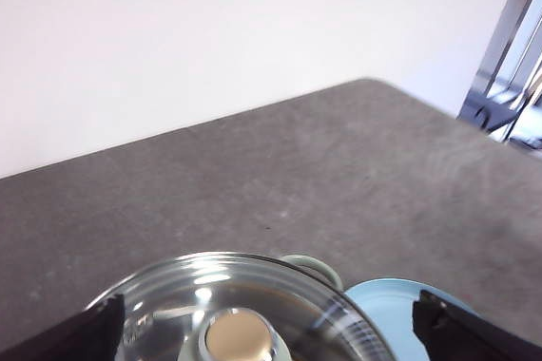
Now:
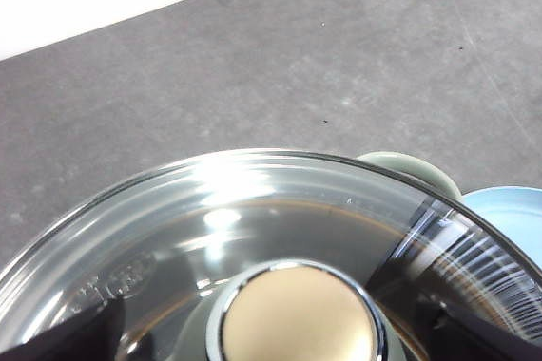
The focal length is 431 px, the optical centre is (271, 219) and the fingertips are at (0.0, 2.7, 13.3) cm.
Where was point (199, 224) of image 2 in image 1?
[184, 298]
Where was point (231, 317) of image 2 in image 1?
[210, 332]
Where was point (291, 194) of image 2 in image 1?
[242, 280]
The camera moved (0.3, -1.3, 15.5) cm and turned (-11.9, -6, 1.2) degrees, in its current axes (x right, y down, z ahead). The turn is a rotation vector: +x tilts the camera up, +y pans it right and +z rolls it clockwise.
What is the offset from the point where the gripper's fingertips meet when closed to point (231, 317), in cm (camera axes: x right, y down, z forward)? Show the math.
Same point in image 1: (210, 332)
Lens distortion: small
With the camera's turn undone = (210, 332) rotated by (11.9, 6, -1.2) degrees = (258, 240)
Parallax in y = 240 − 317 = -77 px
Pixels from centre = 240 − 219 = 21 px
Depth = (focal length × move down − pixels from centre × move ahead) ÷ parallax = (431 × (-1.3) − 21 × 15.5) ÷ (-77) = (-560.3 − 325.5) ÷ (-77) = -885.8 ÷ (-77) = 11.5 cm
Right of the camera = (x − centre x) × depth ÷ focal length = (231 − 271) × 11.5 ÷ 431 = -1.1 cm
Down from the camera = (y − centre y) × depth ÷ focal length = (317 − 219) × 11.5 ÷ 431 = 2.6 cm
From the fingertips = (right, down, depth) − fingertips = (-1.1, 2.6, 11.5) − (0.0, 2.7, 13.3) = (-1.1, -0.1, -1.8) cm
Would closing now pinch that exact spot? yes
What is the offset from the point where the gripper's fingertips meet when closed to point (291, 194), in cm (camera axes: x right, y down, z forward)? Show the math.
Same point in image 1: (242, 280)
Lens distortion: small
With the camera's turn undone = (242, 280) rotated by (11.9, 6, -1.2) degrees = (288, 190)
Parallax in y = 190 − 194 = -4 px, too small to triangulate
Depth ≈ 22.2 cm
Right of the camera = (x − centre x) × depth ÷ focal length = (291 − 271) × 22.2 ÷ 431 = 1.0 cm
Down from the camera = (y − centre y) × depth ÷ focal length = (194 − 219) × 22.2 ÷ 431 = -1.3 cm
From the fingertips = (right, down, depth) − fingertips = (1.0, -1.3, 22.2) − (0.0, 2.7, 13.3) = (1.0, -4.0, 8.9) cm
Would closing now pinch that exact spot? no
